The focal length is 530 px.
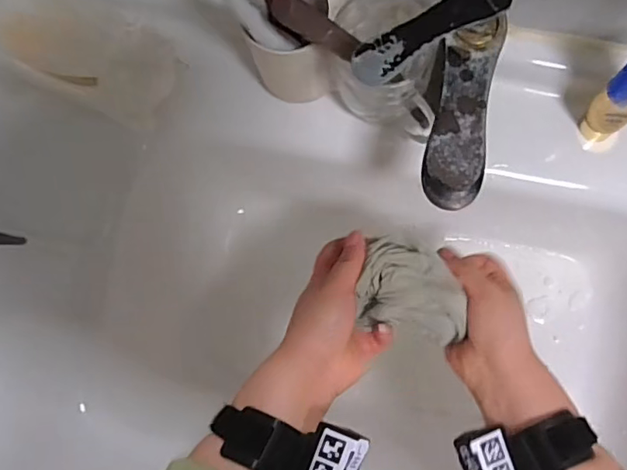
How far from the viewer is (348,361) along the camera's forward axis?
386 millimetres

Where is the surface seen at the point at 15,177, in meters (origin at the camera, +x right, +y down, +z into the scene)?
(-0.255, -0.045, 0.515)

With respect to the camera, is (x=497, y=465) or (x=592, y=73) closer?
(x=497, y=465)

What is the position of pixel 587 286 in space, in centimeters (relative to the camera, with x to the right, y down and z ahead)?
(31.4, 5.9, 56.5)

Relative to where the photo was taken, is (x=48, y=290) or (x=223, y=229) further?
(x=223, y=229)

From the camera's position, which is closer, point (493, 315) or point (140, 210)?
point (493, 315)

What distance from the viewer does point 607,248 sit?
21.83 inches

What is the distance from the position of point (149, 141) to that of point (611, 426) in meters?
0.54

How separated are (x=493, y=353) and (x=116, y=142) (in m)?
0.37

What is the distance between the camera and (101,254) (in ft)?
1.69

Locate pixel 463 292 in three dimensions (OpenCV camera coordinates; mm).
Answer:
(118, 46, 400)

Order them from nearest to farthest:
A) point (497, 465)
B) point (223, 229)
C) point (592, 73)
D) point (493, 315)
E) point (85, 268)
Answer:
1. point (497, 465)
2. point (493, 315)
3. point (592, 73)
4. point (85, 268)
5. point (223, 229)

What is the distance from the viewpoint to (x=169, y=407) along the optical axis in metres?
0.51

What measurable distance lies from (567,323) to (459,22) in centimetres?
39.2

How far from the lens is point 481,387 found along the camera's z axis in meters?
0.38

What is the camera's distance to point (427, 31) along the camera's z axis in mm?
325

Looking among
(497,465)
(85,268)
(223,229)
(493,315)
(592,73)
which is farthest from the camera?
(223,229)

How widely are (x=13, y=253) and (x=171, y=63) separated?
0.711 ft

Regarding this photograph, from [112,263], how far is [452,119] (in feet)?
1.10

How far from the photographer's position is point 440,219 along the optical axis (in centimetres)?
61.5

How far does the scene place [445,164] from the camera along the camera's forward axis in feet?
1.14

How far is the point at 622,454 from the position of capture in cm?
48.2

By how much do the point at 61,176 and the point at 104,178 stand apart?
3.3 centimetres
